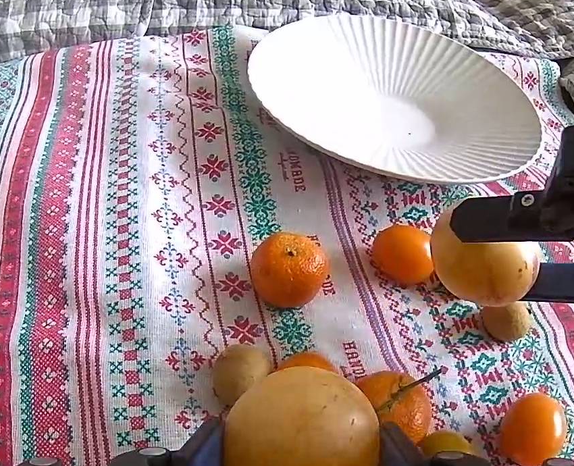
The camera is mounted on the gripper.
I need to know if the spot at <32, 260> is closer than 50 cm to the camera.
Yes.

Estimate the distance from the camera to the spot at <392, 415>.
19.0 cm.

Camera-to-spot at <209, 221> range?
28.5 cm.

